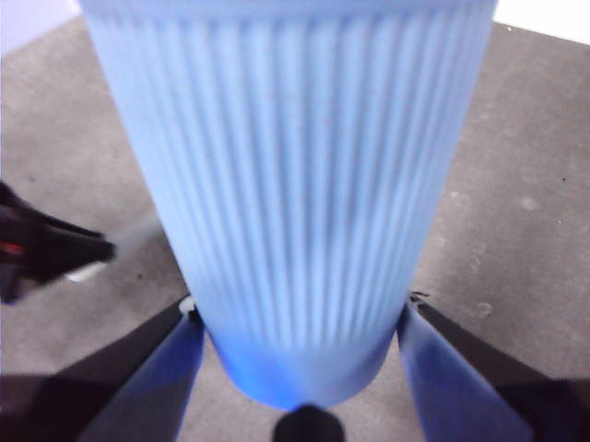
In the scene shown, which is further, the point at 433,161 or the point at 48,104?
the point at 48,104

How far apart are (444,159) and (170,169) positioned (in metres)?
0.048

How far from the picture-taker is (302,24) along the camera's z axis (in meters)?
0.050

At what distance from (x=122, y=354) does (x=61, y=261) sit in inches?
9.03

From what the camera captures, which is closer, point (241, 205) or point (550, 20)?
point (241, 205)

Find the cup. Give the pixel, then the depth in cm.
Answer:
(290, 184), 6.5 cm

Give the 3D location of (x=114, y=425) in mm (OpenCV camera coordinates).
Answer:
(-34, 37, 75)

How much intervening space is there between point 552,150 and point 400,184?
0.494 metres

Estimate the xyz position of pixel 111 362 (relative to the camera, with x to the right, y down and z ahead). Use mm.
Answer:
(-39, 29, 84)

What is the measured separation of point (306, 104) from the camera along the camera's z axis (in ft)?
0.185

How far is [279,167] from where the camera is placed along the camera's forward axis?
0.062 meters

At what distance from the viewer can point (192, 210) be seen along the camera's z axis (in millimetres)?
73

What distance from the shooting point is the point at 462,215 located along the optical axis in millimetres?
429

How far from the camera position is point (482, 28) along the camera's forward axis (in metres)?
0.061

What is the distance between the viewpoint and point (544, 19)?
23.74 inches

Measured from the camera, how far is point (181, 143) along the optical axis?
0.063 metres

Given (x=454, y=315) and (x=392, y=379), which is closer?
(x=392, y=379)
